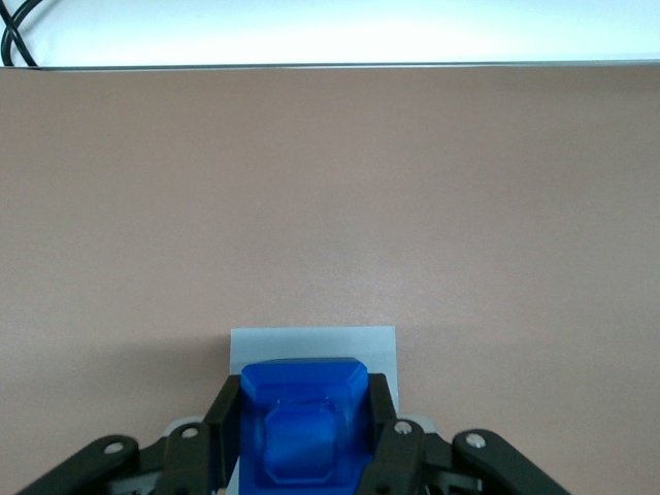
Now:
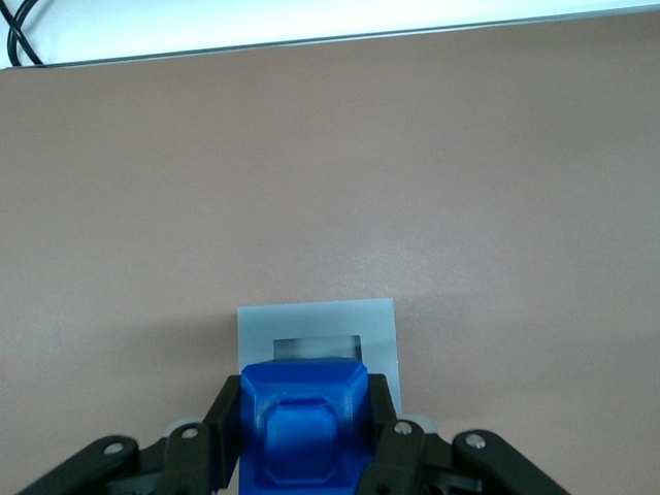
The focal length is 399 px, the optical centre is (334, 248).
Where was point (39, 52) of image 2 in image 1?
[35, 53]
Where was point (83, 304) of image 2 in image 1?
[56, 318]
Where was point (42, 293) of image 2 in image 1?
[11, 304]
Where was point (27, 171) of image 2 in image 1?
[8, 174]
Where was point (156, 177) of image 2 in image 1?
[147, 189]
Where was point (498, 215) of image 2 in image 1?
[494, 247]
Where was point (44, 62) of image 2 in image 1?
[39, 64]
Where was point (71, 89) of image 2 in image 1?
[65, 93]
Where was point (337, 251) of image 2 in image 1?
[332, 275]
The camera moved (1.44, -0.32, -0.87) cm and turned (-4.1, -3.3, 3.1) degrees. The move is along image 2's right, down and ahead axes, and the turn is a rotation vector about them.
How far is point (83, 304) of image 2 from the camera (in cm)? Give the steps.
Match in image 1: (56, 318)
Lens distortion: small
Corrected for the turn = (56, 318) rotated by (4.1, 3.3, -3.1) degrees = (95, 300)
Shift in x = 95 - 83 = 12 px
Pixels from centre = 95 - 334 = -239 px
Depth = (focal length * move right - pixels from centre * move ahead) / shift = (399 * 1.44 - (-239) * (-0.87)) / 12 = (574.56 - 207.93) / 12 = 366.63 / 12 = 30.6 cm
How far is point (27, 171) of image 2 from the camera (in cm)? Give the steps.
Match in image 1: (8, 174)
Lens distortion: small
Corrected for the turn = (8, 174) rotated by (4.1, 3.3, -3.1) degrees = (36, 165)
Shift in x = 36 - 27 = 9 px, too small to triangulate
Depth by eye: about 32.6 cm
